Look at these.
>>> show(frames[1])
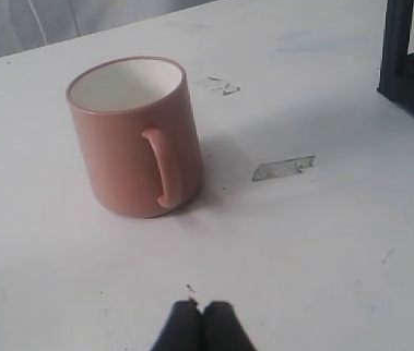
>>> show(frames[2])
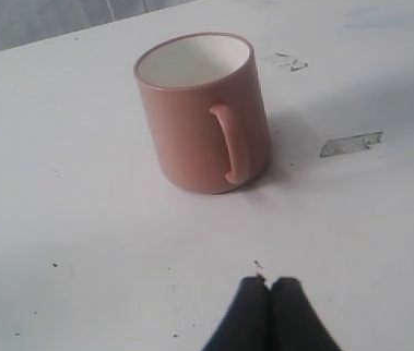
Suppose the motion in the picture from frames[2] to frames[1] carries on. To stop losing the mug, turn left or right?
Left.

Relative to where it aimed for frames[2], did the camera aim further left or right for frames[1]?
Right.

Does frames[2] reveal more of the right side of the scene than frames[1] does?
No.

